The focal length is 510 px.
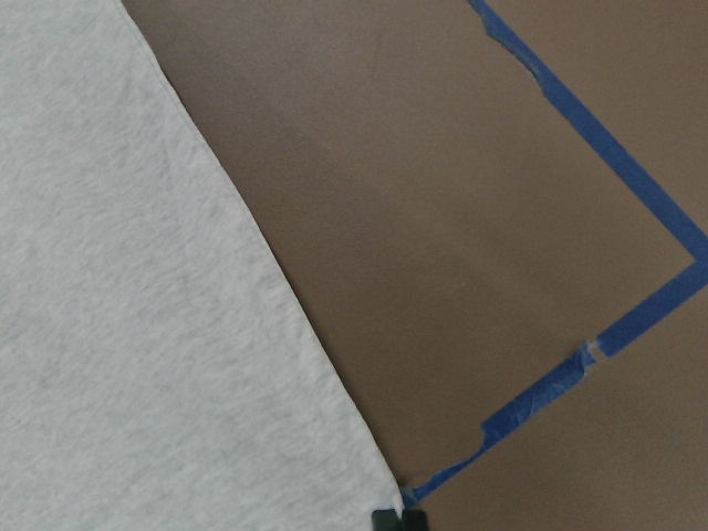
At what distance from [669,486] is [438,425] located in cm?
9.4

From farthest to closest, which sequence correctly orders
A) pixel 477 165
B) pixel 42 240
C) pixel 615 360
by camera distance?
pixel 42 240, pixel 477 165, pixel 615 360

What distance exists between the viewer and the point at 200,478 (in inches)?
9.21

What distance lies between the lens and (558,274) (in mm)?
224

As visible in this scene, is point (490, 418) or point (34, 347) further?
point (34, 347)

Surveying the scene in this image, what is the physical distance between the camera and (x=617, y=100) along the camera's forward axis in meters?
0.230

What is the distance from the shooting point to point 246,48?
0.263 metres

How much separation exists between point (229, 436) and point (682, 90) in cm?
25.6

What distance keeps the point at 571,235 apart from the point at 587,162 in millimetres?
34

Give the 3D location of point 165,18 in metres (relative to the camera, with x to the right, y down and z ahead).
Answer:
(-0.101, -0.131, 0.273)

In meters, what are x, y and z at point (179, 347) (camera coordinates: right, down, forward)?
(-0.084, 0.040, 0.244)

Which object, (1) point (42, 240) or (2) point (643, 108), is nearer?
(2) point (643, 108)

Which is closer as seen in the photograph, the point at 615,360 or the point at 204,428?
the point at 615,360

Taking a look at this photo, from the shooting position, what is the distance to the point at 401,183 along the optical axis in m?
0.240

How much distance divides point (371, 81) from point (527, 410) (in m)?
0.168

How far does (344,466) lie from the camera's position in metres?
0.216

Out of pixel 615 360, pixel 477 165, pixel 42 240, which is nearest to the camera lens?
pixel 615 360

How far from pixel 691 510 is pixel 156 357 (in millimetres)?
240

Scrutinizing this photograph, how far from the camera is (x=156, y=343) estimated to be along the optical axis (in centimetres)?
24.6

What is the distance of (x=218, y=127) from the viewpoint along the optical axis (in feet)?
0.848

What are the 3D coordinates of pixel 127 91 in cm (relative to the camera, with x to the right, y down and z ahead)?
(-11.9, -9.0, 26.8)

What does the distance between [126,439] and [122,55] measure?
0.196 m

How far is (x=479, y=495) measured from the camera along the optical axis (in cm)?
21.6
